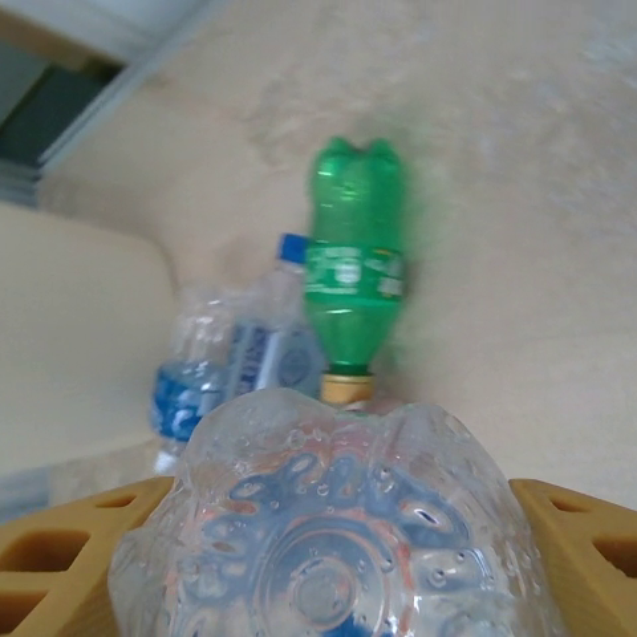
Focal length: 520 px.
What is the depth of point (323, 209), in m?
0.317
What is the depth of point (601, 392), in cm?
26.3
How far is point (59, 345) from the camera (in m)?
0.393
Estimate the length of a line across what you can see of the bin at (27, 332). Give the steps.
True span ≈ 20.5 cm
Edges: (47, 215), (47, 463)
Span in the image = 463 - 215 = 248 px
